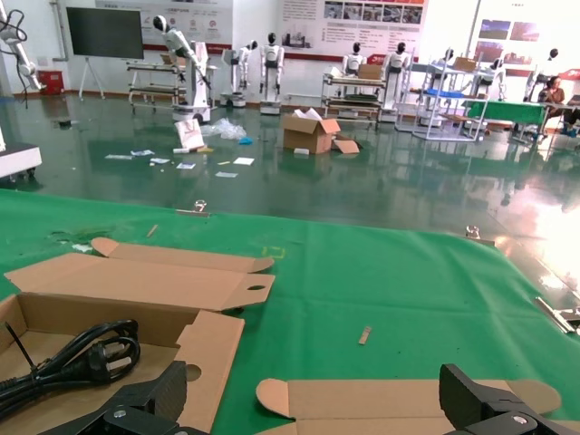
Checking: how far is the spot at (328, 265) from my camera right now, in m?
Roughly 0.60 m
i need the depth for the holed box at pixel (204, 349)
I need it in m.
Roughly 0.33 m
